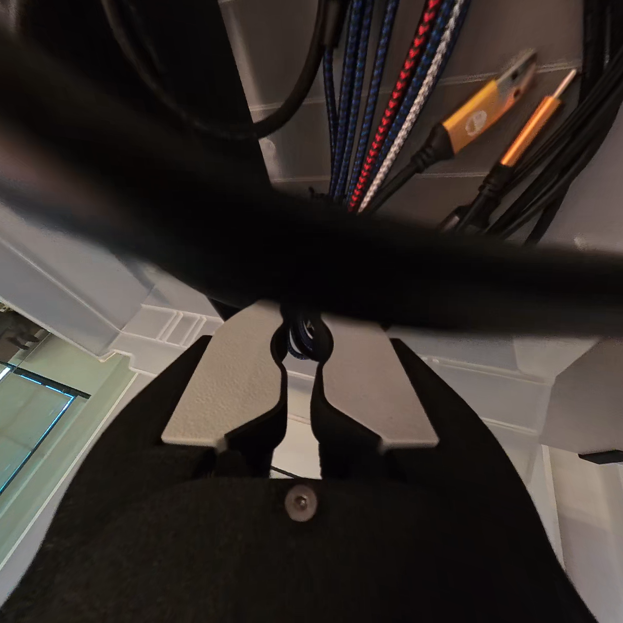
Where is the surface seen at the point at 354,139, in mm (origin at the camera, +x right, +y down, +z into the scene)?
(17, -68, 109)

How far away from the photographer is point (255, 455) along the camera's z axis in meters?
0.072

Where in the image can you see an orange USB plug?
[481,108]

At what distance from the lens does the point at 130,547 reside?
0.142 ft

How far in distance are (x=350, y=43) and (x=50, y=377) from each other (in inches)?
195.85

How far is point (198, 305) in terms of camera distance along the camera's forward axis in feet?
0.707

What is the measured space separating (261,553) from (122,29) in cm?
10.8

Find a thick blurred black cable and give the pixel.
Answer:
(331,258)

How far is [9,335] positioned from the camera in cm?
306.2

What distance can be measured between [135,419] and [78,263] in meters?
0.176

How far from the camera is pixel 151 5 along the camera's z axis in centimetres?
6.5

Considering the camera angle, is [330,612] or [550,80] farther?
[550,80]

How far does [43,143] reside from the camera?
0.087 feet

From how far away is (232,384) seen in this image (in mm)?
77

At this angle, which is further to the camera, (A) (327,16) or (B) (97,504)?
(A) (327,16)

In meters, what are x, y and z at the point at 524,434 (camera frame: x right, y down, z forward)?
(0.099, 0.057, 0.132)

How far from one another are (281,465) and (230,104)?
106.41 inches

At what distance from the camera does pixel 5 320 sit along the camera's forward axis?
3.090 metres
